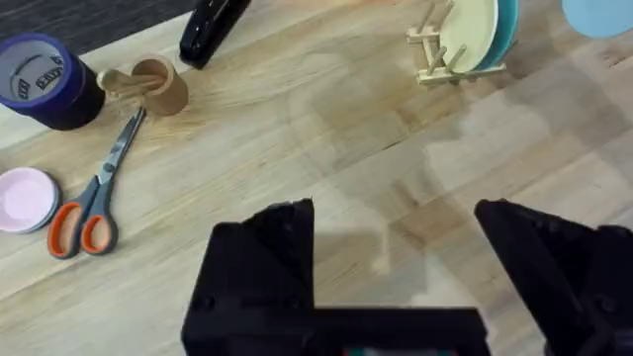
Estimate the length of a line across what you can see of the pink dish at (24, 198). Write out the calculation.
Actual size ~ 8.0 cm
Edges: (31, 167), (31, 231)
Size in the image = 231 - 167 = 64 px
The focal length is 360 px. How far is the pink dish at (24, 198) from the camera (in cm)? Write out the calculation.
Distance from the camera = focal length * actual size / size in the image = 360 * 8.0 / 64 = 45.0 cm
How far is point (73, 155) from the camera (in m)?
0.469
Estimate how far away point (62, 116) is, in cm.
44.3
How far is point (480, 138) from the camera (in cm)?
49.7
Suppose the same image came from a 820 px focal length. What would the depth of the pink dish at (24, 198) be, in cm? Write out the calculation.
Distance from the camera = focal length * actual size / size in the image = 820 * 8.0 / 64 = 102.5 cm
